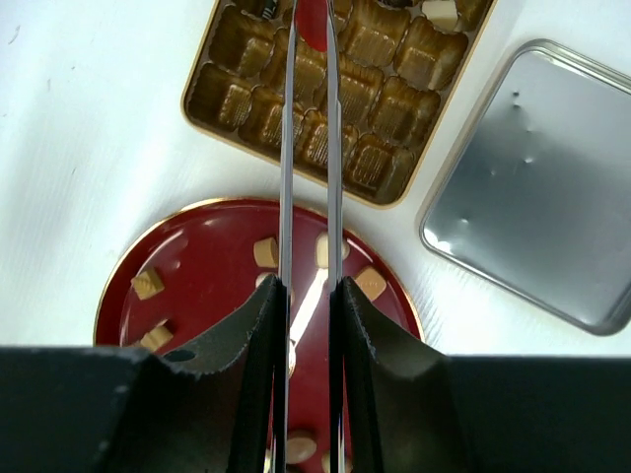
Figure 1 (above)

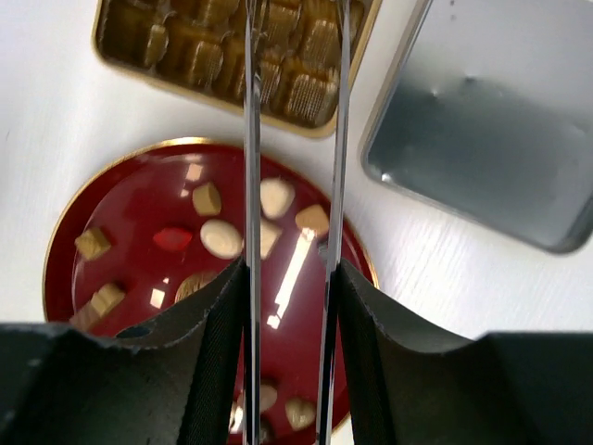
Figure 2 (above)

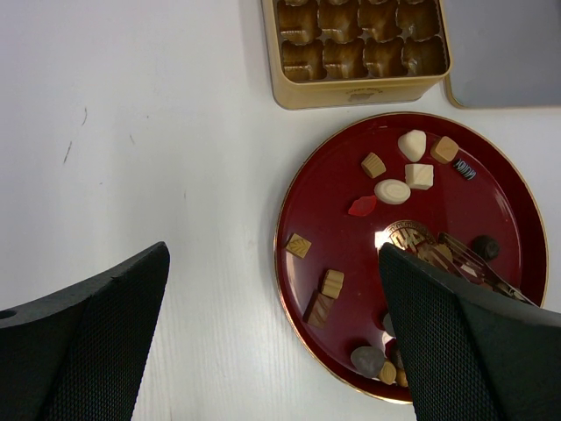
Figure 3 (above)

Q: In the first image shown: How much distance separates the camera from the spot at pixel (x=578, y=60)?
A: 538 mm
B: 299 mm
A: B
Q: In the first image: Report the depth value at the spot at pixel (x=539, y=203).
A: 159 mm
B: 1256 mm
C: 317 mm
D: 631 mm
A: C
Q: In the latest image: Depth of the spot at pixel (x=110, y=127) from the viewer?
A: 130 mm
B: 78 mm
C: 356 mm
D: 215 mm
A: C
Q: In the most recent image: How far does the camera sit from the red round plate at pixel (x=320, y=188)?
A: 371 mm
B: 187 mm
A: A
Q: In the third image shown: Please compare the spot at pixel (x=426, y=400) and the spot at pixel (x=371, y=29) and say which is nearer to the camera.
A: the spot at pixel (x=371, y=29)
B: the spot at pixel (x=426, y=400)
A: B
